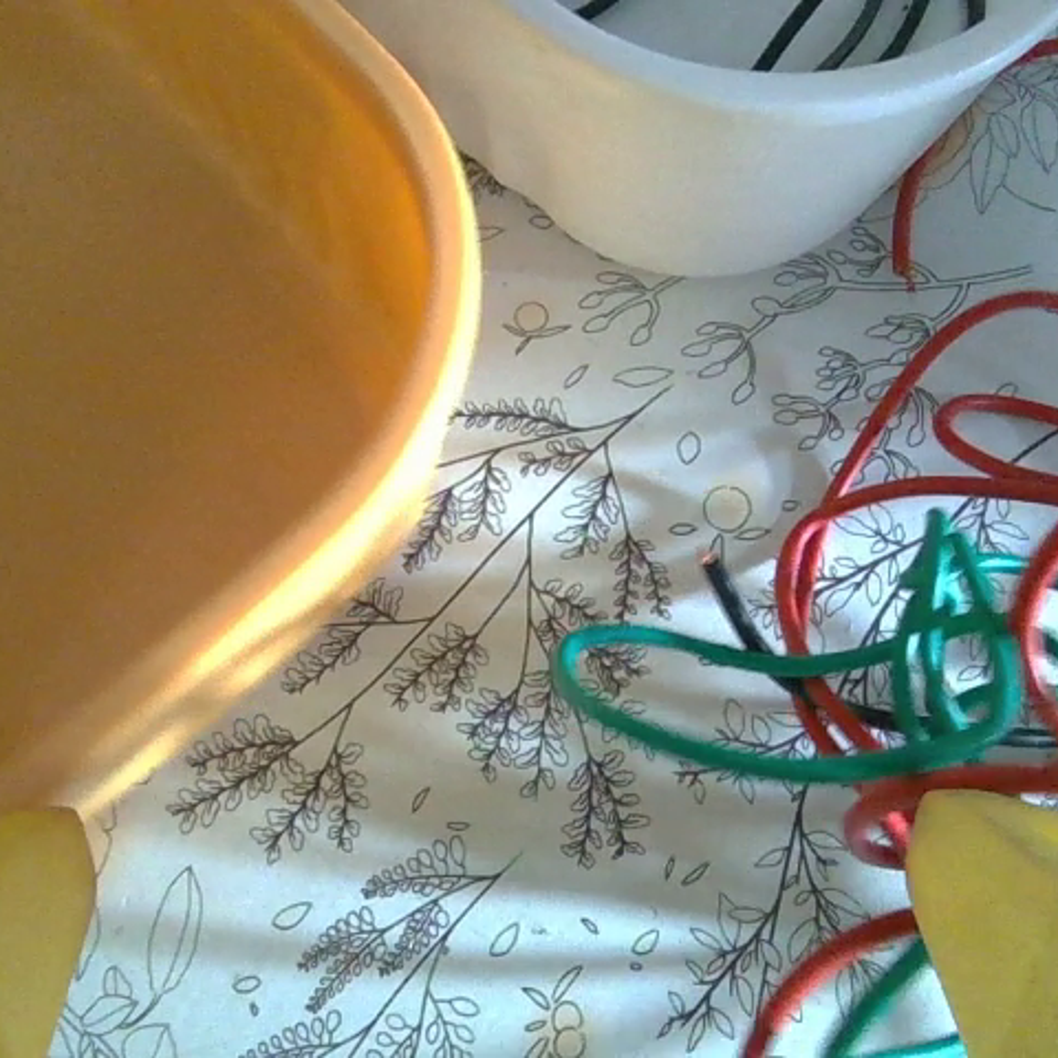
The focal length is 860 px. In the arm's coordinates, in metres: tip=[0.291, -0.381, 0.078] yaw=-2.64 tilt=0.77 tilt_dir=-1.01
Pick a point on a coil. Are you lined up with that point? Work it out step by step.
Coil: at (794, 34)
Spot straight below the gripper: (514, 831)
Offset right in the image: about 0.065 m
Offset up in the image: about 0.164 m
Image right, in the arm's axes = (cos(yaw), sin(yaw)) = (cos(-2.64), sin(-2.64)) = (-0.877, -0.481)
Image up, in the arm's axes = (-sin(yaw), cos(yaw)) = (0.481, -0.877)
Move = offset right * image right + offset up * image up = 0.065 * (-0.877, -0.481) + 0.164 * (0.481, -0.877) = (0.022, -0.175) m
Goal = tip + move = (0.291, -0.381) + (0.022, -0.175) = (0.313, -0.556) m
Distance to move = sqrt(0.022^2 + (-0.175)^2) = 0.176 m
Lined up (within 0.02 m)? 0.176 >= 0.02, so no
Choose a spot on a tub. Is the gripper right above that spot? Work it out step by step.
Tub: at (430, 287)
Spot straight below the gripper: (514, 831)
Offset right in the image: about -0.007 m
Offset up in the image: about 0.063 m
Image right, in the arm's axes = (cos(yaw), sin(yaw)) = (cos(-2.64), sin(-2.64)) = (-0.877, -0.481)
Image up, in the arm's axes = (-sin(yaw), cos(yaw)) = (0.481, -0.877)
Move = offset right * image right + offset up * image up = -0.007 * (-0.877, -0.481) + 0.063 * (0.481, -0.877) = (0.036, -0.052) m
Goal = tip + move = (0.291, -0.381) + (0.036, -0.052) = (0.327, -0.433) m
Distance to move = sqrt(0.036^2 + (-0.052)^2) = 0.063 m
Lined up (within 0.02 m)? 0.063 >= 0.02, so no
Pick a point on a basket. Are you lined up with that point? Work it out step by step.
Basket: at (717, 177)
Spot straight below the gripper: (514, 831)
Offset right in the image: about 0.034 m
Offset up in the image: about 0.094 m
Image right, in the arm's axes = (cos(yaw), sin(yaw)) = (cos(-2.64), sin(-2.64)) = (-0.877, -0.481)
Image up, in the arm's axes = (-sin(yaw), cos(yaw)) = (0.481, -0.877)
Move = offset right * image right + offset up * image up = 0.034 * (-0.877, -0.481) + 0.094 * (0.481, -0.877) = (0.015, -0.099) m
Goal = tip + move = (0.291, -0.381) + (0.015, -0.099) = (0.306, -0.480) m
Distance to move = sqrt(0.015^2 + (-0.099)^2) = 0.100 m
Lined up (within 0.02 m)? 0.100 >= 0.02, so no
